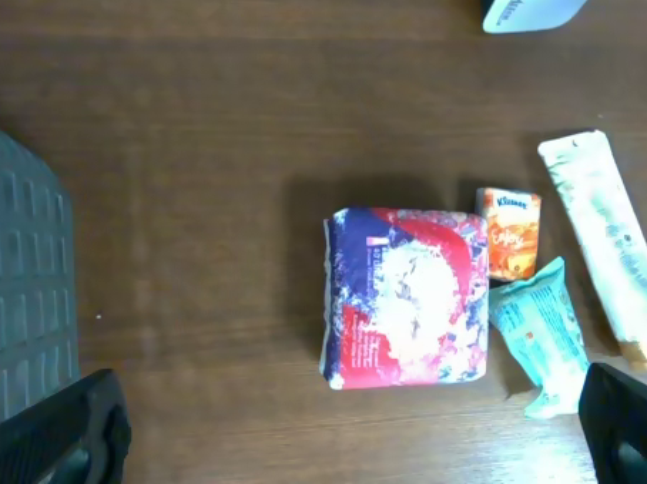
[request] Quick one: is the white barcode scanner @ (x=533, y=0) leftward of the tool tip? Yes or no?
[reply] No.
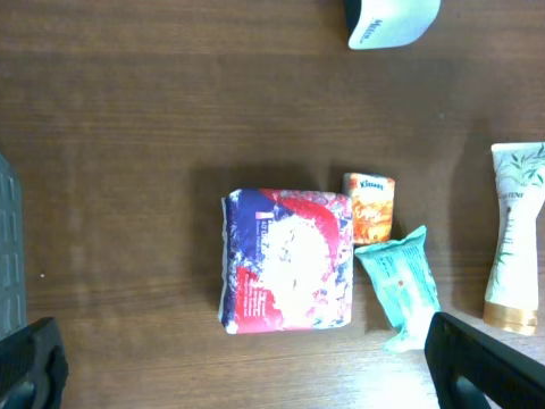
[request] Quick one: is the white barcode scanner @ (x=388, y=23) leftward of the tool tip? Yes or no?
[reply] No.
